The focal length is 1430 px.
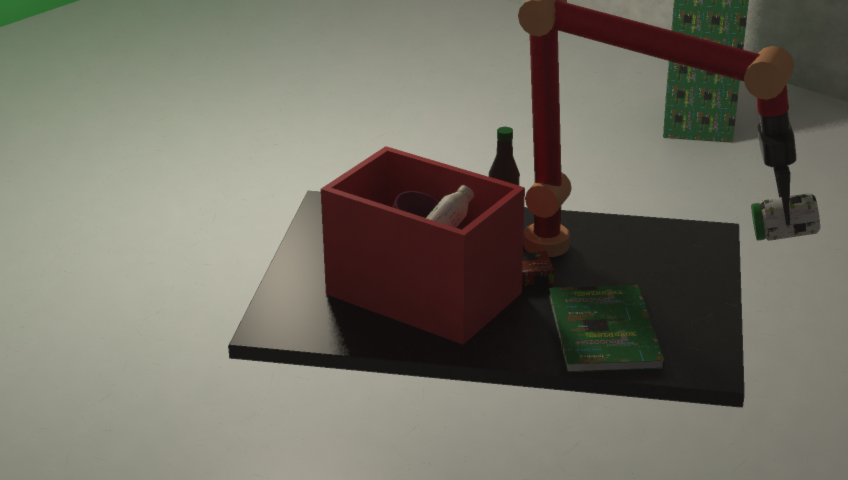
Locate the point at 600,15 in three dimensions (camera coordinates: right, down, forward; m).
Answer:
(0.306, -0.389, 2.480)

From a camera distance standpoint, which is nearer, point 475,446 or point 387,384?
point 475,446

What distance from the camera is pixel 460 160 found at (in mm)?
4466

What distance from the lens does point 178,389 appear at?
3439 millimetres

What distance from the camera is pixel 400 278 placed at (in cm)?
250.6

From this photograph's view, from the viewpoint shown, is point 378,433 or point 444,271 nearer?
point 444,271

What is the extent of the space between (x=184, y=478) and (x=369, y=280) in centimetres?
86.8

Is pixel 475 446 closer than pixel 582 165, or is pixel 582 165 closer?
pixel 475 446

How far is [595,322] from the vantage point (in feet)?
8.251

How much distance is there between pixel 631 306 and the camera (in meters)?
2.558

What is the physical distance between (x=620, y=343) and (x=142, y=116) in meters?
2.696

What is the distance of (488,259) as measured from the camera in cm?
247.9

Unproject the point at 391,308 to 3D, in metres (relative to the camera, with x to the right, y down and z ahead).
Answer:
(-0.058, 0.122, 2.552)

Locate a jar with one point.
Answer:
(775,218)

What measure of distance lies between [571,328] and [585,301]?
0.093m

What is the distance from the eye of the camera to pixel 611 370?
241.9cm

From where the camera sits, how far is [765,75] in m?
2.351

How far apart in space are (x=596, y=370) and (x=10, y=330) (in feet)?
6.030
